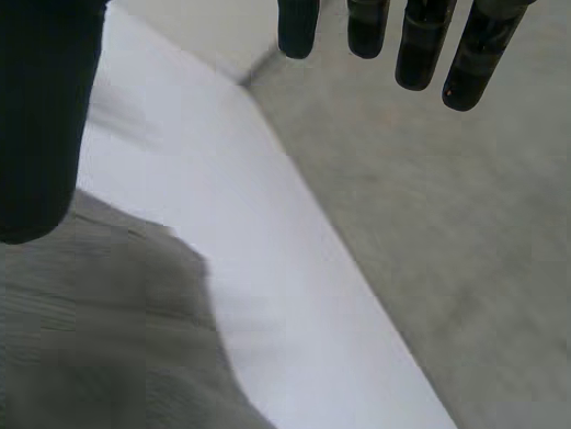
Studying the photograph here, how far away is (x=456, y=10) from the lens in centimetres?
67.1

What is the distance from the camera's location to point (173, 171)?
1.441ft

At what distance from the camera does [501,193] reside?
23.18 inches

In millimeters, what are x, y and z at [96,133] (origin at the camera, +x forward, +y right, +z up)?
(380, -167, 72)

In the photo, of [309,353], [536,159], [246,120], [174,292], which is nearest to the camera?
[174,292]

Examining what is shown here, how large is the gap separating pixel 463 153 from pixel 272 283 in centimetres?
36.5

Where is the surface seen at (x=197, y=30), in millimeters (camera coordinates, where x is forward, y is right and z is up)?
(758, -156, 328)

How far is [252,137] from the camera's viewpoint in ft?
2.333

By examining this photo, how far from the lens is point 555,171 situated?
21.91 inches

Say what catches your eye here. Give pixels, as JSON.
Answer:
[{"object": "towel", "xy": [68, 362]}]

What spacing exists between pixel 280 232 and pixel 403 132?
28.6cm

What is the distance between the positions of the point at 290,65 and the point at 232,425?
0.716 meters

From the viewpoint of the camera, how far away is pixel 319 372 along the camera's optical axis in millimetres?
404

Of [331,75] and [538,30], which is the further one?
[331,75]

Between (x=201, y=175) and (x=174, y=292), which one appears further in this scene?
(x=201, y=175)

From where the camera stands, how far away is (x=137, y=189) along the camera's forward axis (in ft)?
1.222

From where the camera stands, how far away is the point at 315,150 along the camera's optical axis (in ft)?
2.556

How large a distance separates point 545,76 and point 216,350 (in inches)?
22.18
